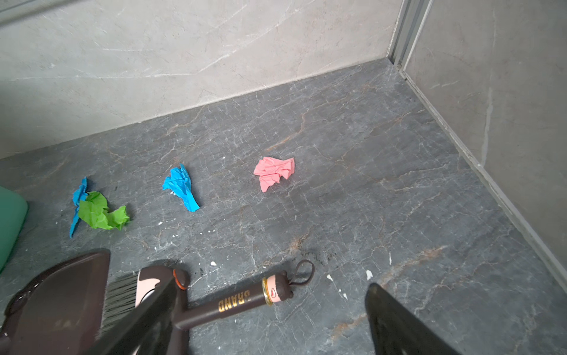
> How far are the gripper fingertips from the blue scrap seen at column 178, row 182?
about 30.0 centimeters
